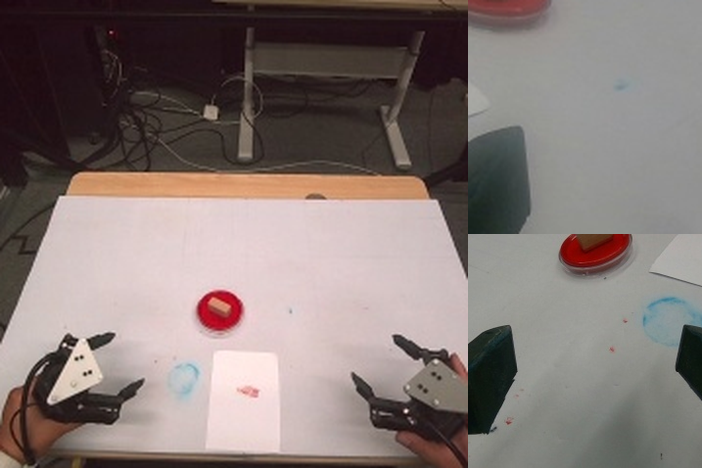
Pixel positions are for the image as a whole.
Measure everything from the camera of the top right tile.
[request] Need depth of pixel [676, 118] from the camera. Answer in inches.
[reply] 10.0 inches
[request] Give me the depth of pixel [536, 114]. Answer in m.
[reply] 0.236 metres
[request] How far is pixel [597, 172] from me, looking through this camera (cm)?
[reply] 20.8 centimetres
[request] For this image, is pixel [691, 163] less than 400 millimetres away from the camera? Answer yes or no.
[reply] yes
